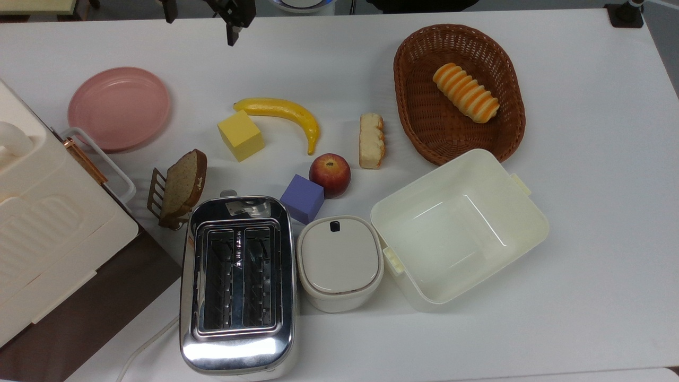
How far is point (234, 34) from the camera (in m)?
0.643
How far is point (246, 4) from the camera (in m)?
0.593
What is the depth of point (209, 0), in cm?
59.3
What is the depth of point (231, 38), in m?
0.645
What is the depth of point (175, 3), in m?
0.655
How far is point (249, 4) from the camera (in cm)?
59.9
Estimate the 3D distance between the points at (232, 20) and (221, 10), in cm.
2.0
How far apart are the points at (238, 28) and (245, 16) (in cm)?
4.3
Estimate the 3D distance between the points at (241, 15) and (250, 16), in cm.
2.0
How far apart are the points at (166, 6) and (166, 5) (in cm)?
0.1
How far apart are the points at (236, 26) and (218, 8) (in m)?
0.036
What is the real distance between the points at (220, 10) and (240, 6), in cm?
2.9
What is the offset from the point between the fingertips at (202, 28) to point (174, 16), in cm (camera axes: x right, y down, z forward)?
-4.0, -1.7, -0.2
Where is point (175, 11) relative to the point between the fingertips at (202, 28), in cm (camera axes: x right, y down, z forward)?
-3.7, -2.2, -0.4
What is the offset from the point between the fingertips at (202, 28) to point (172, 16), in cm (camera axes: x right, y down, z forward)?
-4.1, -1.5, -0.5
